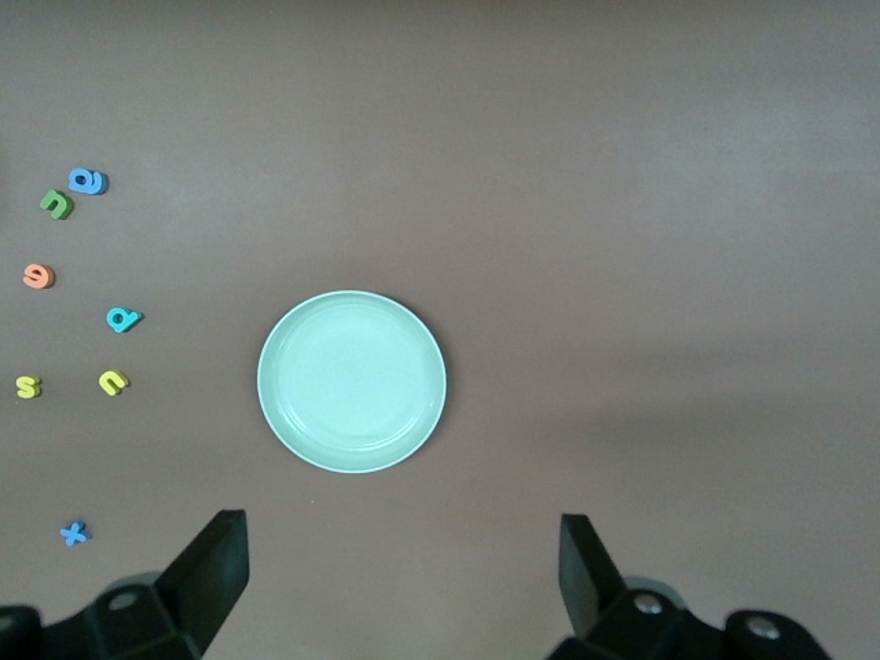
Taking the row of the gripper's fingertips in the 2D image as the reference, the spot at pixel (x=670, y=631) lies below it.
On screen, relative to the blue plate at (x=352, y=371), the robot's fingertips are lower.
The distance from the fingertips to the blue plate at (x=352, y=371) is 0.43 meters.
